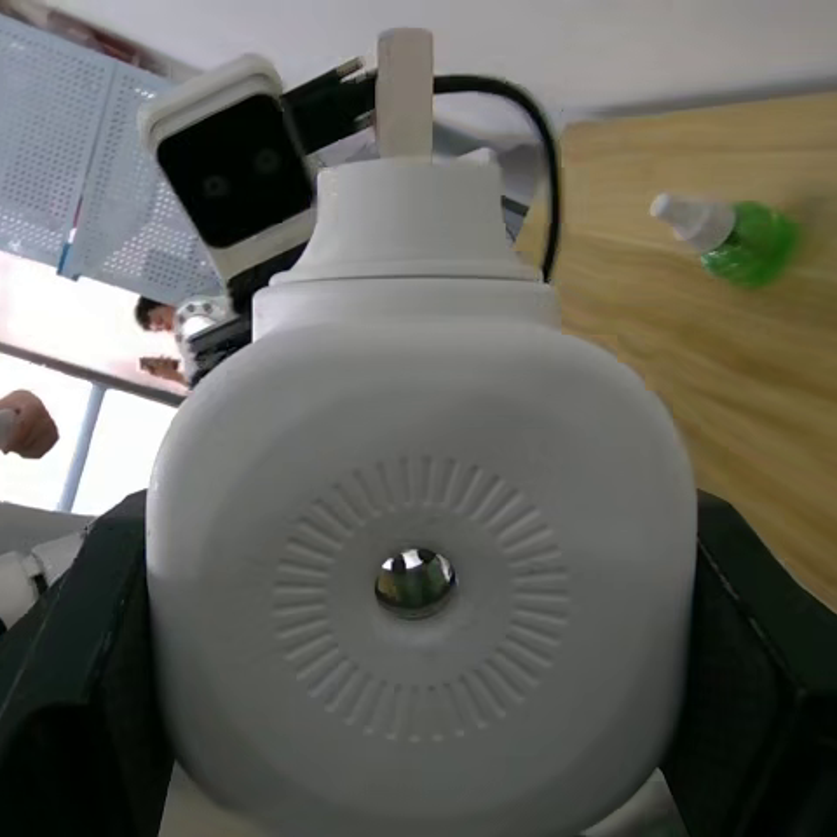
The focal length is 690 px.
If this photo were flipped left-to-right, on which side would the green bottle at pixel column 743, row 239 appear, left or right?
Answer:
left
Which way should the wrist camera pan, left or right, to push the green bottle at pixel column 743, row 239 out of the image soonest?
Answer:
left
